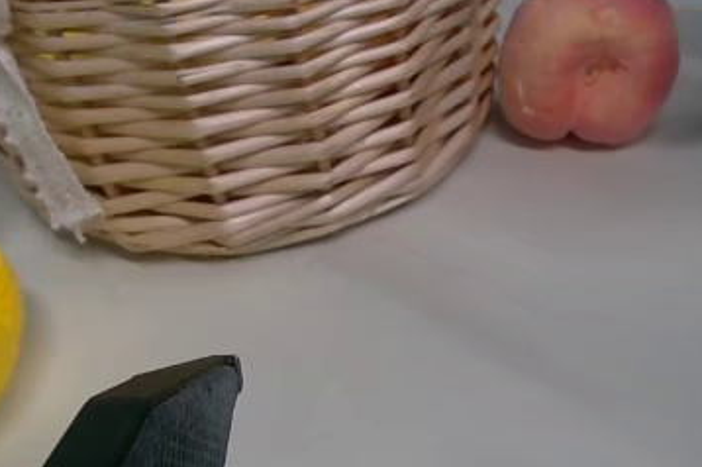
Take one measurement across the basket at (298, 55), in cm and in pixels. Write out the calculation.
Physical span ≈ 16.0 cm
Endpoints: (14, 55), (495, 55)
Apparent span = 495 - 14 = 481 px
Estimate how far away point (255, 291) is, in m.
0.239
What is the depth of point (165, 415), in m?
0.078
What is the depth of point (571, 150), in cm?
29.6
